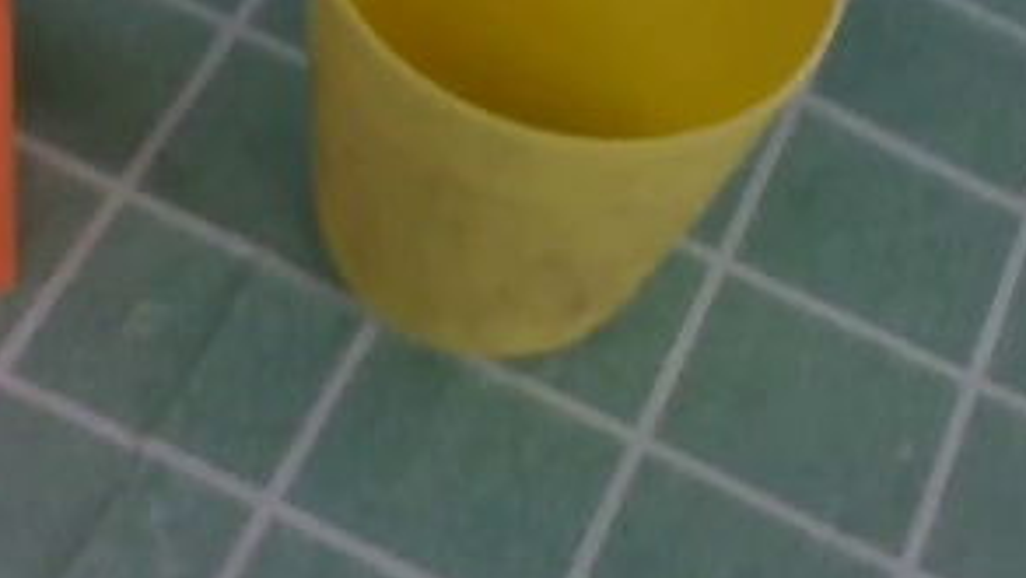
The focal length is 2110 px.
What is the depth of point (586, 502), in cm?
34.7
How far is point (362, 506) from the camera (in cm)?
33.8
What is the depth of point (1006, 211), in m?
0.398
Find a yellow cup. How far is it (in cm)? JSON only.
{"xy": [565, 22], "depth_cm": 36.6}
